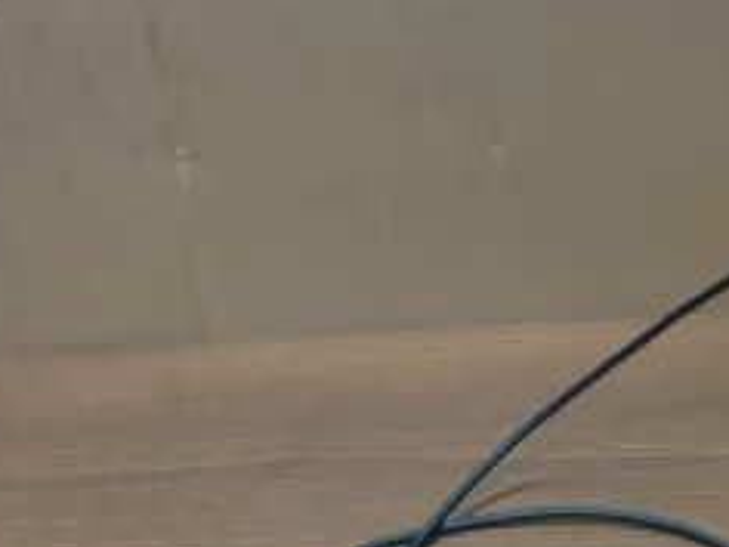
(1) I need to know which of the spot at [656, 134] and the spot at [165, 499] is farther from the camera.
Solution: the spot at [656, 134]
(2) what is distance of the spot at [393, 477] to the camera
Solution: 18.7 inches
(3) What is the true 3D distance from the spot at [199, 279] to the spot at [656, 134]?
Solution: 11.6 inches
(4) Estimate how far from the lens the spot at [501, 387] is.
Solution: 21.5 inches
